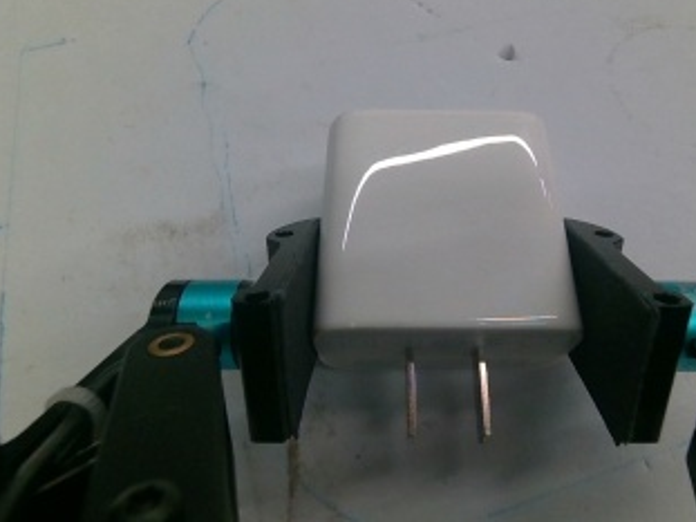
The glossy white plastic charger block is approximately 4.4 cm in width.
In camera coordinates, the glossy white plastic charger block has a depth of 8.3 cm.
